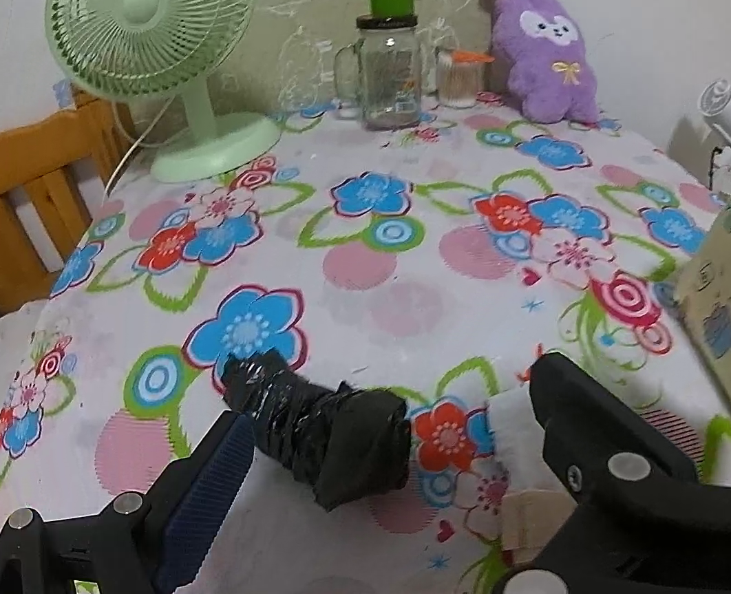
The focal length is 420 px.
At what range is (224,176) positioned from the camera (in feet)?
1.446

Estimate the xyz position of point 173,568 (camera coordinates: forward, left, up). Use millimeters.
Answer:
(66, 40, -53)

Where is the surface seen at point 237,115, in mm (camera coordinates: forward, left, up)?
(535, 182, 252)

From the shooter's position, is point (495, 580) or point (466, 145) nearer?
point (495, 580)

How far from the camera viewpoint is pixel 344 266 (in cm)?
30.5

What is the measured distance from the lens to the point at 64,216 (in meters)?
0.585

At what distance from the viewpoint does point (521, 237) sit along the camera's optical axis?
0.312m

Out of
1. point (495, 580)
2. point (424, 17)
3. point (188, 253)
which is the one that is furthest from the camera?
point (424, 17)

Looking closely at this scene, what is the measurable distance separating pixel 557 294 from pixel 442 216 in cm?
12.0

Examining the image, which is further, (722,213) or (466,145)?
(466,145)

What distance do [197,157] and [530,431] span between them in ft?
1.433

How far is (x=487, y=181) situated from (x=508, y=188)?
22 mm

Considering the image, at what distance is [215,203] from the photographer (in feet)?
1.307

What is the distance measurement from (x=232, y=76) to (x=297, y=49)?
10.0 cm

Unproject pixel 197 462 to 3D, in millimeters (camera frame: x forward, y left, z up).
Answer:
(88, 40, -38)

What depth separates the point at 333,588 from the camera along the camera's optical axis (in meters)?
0.153

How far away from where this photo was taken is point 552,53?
0.450 meters

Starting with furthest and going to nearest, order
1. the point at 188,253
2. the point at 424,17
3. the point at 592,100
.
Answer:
the point at 424,17 → the point at 592,100 → the point at 188,253

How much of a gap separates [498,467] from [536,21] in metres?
0.555

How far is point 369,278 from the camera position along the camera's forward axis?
11.57 inches

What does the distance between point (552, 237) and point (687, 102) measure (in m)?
0.702

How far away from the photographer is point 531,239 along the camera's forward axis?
310mm
